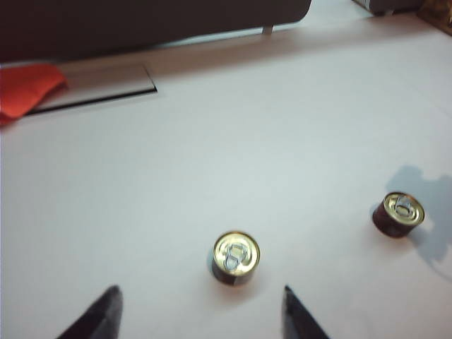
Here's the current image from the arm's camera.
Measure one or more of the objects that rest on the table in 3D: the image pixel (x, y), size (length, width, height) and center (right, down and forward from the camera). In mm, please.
small tin can: [236, 254]; [50, 46, 49]; [9, 106, 368] mm
small tin can: [398, 213]; [54, 50, 36]; [233, 65, 437] mm

